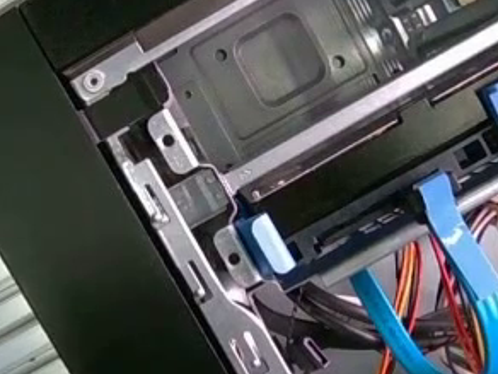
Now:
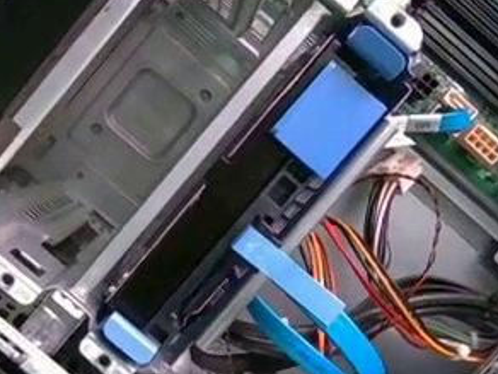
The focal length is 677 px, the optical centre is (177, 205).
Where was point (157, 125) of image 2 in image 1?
[280, 74]
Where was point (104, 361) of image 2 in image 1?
[234, 259]
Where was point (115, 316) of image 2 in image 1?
[264, 217]
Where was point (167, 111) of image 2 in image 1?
[296, 64]
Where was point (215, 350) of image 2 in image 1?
[280, 308]
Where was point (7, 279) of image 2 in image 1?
[168, 140]
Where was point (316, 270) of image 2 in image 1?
[407, 263]
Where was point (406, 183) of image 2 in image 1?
out of view
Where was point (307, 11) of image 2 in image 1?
out of view
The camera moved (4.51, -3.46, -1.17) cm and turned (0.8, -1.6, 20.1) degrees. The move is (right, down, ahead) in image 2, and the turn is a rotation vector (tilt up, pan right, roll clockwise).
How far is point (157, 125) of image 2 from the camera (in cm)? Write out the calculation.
In image 1: (280, 74)
Lens distortion: small
Corrected for the turn = (280, 74) rotated by (-0.8, 1.6, -20.1) degrees = (249, 52)
Parallax in x = 249 − 157 = 92 px
Pixels from centre = 249 − 177 = 72 px
Depth = (focal length × move right − pixels from centre × move ahead) / parallax = (677 × 4.51 − 72 × (-1.17)) / 92 = (3053.27 − (-84.24)) / 92 = 3137.51 / 92 = 34.1 cm
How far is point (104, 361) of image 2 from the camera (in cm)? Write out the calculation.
In image 1: (234, 259)
Lens distortion: small
Corrected for the turn = (234, 259) rotated by (-0.8, 1.6, -20.1) degrees = (270, 242)
Parallax in x = 270 − 104 = 166 px
Pixels from centre = 270 − 177 = 93 px
Depth = (focal length × move right − pixels from centre × move ahead) / parallax = (677 × 4.51 − 93 × (-1.17)) / 166 = (3053.27 − (-108.81)) / 166 = 3162.08 / 166 = 19.0 cm
